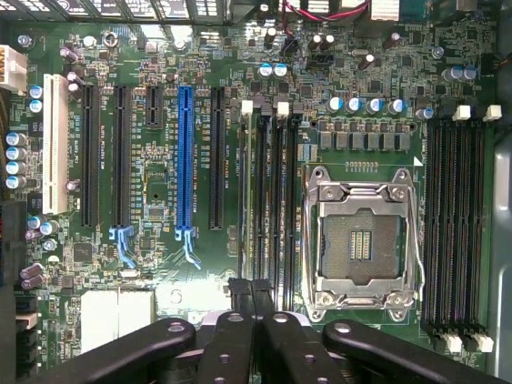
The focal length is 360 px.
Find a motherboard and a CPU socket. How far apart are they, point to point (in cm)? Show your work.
Motherboard: pixel (307, 160), depth ≈ 23.8 cm
CPU socket: pixel (360, 253), depth ≈ 23.7 cm
Difference across the image ≈ 7.1 cm
Depth difference = 23.8 - 23.7 = 0.1 cm
Straight-line distance = √(difference across the image² + depth difference²) = √(7.1² + 0.1²) = 7.1 cm
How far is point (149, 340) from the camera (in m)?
0.092
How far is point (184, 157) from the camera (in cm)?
23.2
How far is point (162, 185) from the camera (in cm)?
23.6
